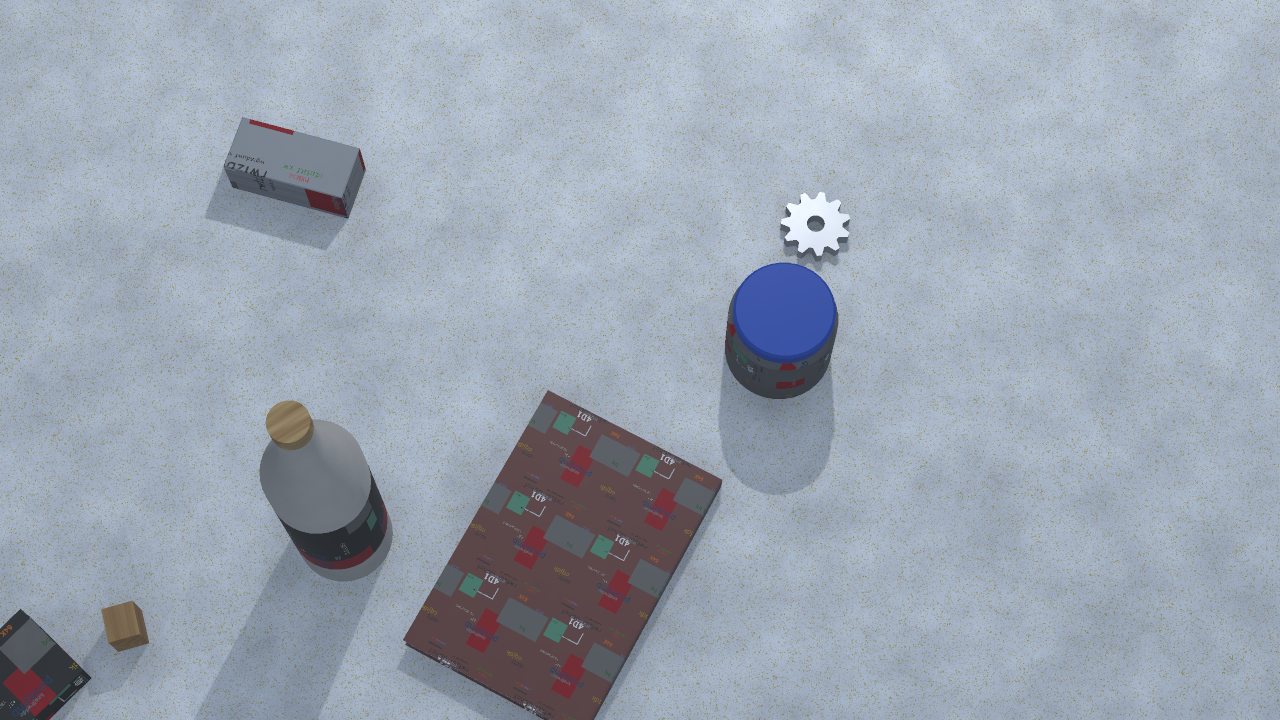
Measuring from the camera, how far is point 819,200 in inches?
72.68

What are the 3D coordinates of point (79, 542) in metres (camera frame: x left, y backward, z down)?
(0.447, -1.765, 0.146)

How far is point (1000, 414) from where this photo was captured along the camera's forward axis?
1.799 m

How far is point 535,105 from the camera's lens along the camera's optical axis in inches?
74.40

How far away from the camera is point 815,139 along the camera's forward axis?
6.165 feet

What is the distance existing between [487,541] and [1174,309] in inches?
23.52

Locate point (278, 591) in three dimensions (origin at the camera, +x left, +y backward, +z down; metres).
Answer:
(0.286, -1.751, 0.183)

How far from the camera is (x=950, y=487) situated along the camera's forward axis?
1.779 meters

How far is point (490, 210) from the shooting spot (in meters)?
1.858

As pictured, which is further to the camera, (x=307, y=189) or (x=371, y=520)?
(x=307, y=189)

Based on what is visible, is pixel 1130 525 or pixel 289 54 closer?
pixel 1130 525

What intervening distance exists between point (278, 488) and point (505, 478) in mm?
248

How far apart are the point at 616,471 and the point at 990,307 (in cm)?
34.2

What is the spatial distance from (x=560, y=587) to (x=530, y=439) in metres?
0.124

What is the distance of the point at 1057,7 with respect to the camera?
75.58 inches

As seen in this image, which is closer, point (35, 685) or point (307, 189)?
point (35, 685)

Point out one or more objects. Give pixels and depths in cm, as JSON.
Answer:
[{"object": "block", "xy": [125, 626], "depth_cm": 170.7}, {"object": "box", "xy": [295, 167], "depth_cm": 182.2}]

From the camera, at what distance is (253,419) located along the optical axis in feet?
5.900
